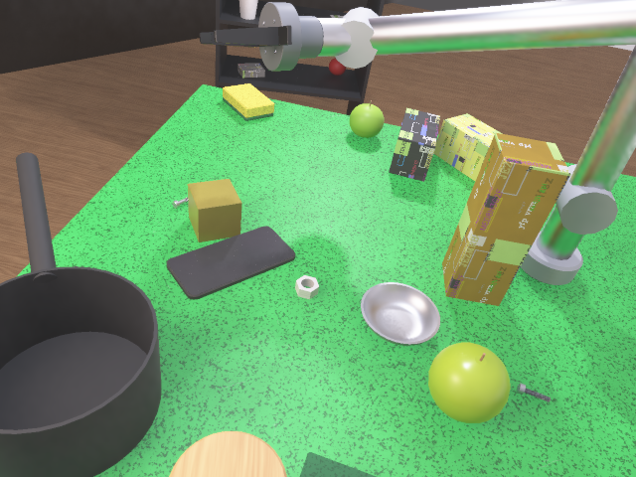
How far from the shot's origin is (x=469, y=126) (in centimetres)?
89.4

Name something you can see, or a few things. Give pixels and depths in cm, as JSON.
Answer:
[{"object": "bowl", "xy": [399, 313], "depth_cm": 61.4}, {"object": "phone", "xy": [229, 261], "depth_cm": 63.6}, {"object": "nut", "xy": [309, 283], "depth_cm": 62.9}, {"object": "box", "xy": [415, 144], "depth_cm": 82.6}]

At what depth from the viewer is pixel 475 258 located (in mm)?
607

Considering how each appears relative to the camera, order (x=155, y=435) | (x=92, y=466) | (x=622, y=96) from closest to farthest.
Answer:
(x=92, y=466) < (x=155, y=435) < (x=622, y=96)

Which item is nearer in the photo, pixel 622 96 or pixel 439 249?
pixel 622 96

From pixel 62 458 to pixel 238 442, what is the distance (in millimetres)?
158

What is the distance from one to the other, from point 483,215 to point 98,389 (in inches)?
17.48

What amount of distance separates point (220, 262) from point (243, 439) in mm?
321

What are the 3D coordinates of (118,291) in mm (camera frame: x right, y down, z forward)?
(-195, 52, 487)

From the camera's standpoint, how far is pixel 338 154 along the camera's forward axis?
0.895 metres

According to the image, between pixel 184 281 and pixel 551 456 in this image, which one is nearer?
pixel 551 456

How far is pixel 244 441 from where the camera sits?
0.337 meters

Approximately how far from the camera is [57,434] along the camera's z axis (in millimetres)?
364

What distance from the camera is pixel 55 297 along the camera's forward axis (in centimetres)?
49.1

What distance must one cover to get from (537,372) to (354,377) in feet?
0.718

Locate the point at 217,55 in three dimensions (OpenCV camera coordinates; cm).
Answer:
(-35.0, -63.6, 172.8)

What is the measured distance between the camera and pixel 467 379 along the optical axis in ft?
1.555

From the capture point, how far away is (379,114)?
92.2cm
